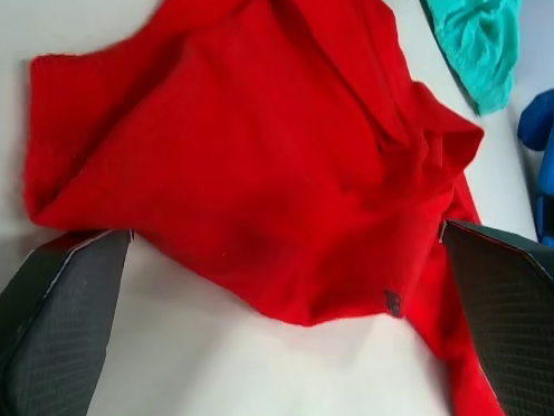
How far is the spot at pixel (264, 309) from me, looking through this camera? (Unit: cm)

13.0 cm

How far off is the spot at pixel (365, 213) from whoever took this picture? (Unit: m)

0.182 m

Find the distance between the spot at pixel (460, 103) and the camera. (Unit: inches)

18.3 in

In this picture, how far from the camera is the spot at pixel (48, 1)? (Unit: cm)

9.9 cm

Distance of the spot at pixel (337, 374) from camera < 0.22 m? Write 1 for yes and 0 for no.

1

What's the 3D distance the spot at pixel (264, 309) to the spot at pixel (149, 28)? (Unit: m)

0.088 m

